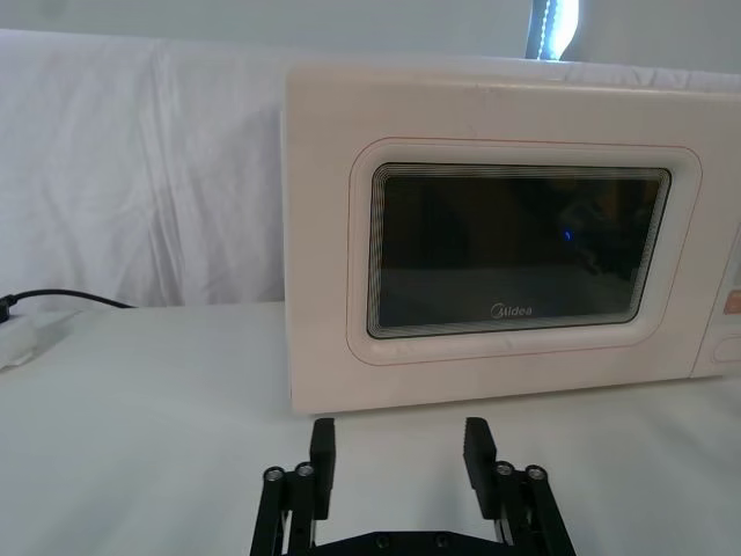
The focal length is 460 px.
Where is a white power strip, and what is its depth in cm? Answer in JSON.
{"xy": [19, 341], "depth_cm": 42.1}
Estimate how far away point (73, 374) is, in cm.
40.6
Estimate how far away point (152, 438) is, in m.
0.33
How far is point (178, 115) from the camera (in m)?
0.55
